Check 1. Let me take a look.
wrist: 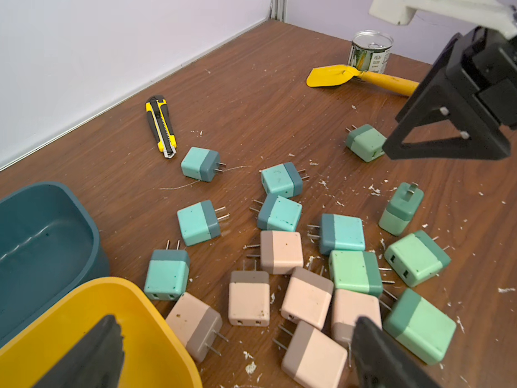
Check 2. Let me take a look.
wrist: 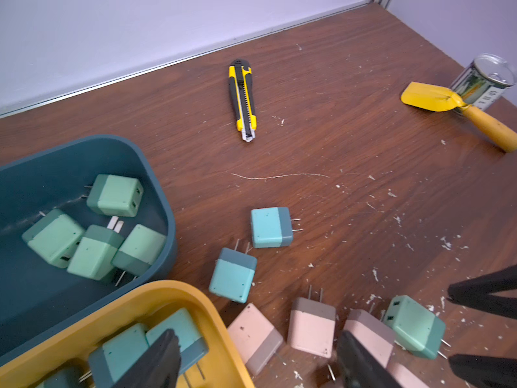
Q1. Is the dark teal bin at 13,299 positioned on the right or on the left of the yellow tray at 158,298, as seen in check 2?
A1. left

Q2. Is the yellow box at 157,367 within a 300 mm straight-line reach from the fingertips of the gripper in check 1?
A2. yes

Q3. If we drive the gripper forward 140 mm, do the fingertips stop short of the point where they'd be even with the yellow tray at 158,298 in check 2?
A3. no

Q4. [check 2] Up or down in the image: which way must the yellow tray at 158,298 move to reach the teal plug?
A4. up

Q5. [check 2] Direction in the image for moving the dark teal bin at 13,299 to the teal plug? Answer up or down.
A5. up

